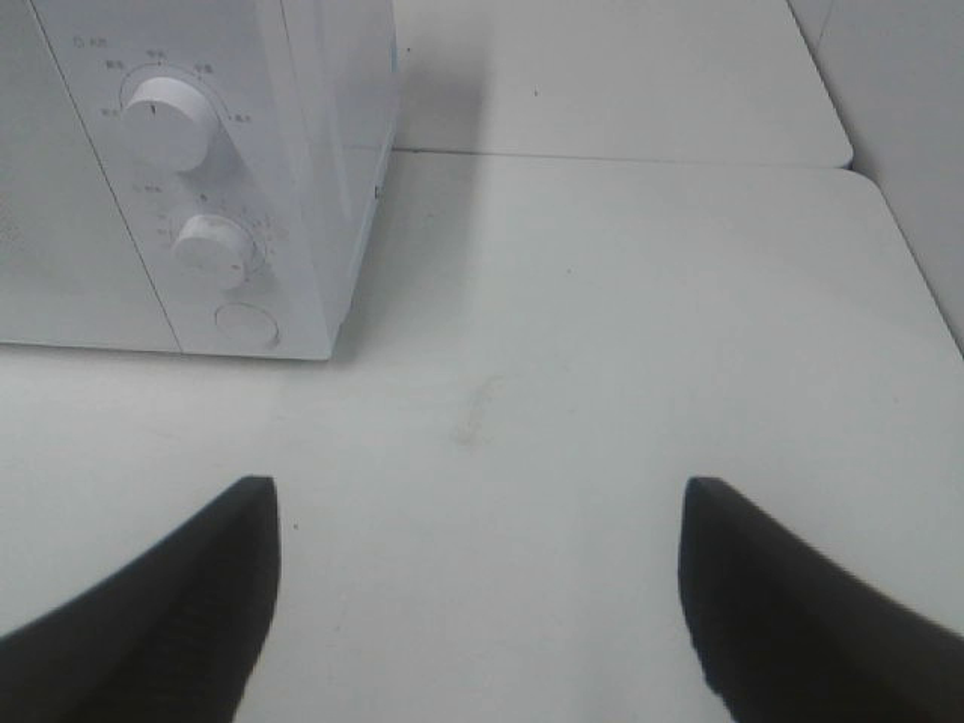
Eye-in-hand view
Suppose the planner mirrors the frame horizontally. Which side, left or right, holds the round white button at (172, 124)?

right

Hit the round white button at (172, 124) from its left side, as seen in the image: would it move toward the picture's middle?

yes

